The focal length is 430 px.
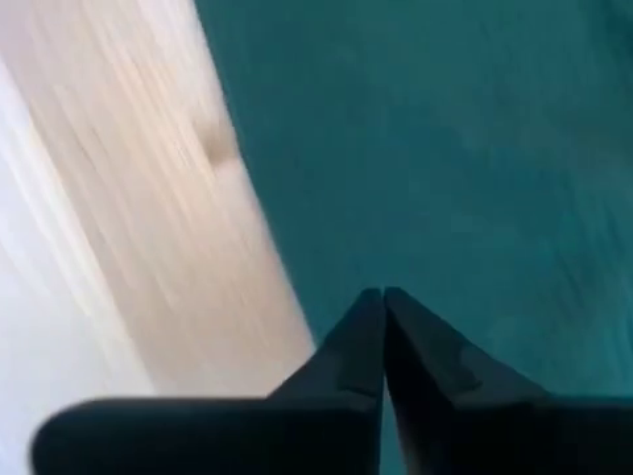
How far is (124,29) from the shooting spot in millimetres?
152

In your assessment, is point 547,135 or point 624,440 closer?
point 624,440

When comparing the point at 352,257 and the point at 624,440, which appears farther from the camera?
the point at 352,257

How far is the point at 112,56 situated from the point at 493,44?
0.456 ft

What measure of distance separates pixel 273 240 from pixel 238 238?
0.012 metres

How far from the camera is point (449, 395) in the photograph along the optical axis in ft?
0.195

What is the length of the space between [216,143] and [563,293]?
146 millimetres

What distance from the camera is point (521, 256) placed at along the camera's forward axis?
0.164m

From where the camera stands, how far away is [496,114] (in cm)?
16.1

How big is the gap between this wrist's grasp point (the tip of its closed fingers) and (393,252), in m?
0.052

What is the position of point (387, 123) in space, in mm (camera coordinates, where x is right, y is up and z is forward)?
(26, 42, 157)

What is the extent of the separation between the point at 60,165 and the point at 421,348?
0.136 metres

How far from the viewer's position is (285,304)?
0.154 metres

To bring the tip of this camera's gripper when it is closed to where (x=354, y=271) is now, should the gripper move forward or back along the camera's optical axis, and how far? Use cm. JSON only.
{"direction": "forward", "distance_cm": 4.7}

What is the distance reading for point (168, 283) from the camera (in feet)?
0.494

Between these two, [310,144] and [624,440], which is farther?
[310,144]

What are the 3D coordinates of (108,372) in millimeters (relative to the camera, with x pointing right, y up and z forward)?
(-69, -45, 148)

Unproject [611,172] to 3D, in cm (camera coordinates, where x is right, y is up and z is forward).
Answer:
(12.1, 2.7, 16.7)

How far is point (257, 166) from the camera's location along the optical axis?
0.504ft

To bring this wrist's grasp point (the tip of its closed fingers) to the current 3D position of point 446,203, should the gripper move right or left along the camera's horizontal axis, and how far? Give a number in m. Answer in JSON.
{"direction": "right", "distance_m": 0.032}

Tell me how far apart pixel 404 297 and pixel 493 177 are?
93 mm

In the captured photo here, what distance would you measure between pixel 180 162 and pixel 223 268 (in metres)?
0.040

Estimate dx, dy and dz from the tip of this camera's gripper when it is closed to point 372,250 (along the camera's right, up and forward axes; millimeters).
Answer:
(3, 14, 48)

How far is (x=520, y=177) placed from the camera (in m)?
0.163

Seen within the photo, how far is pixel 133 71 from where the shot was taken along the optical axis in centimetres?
15.2
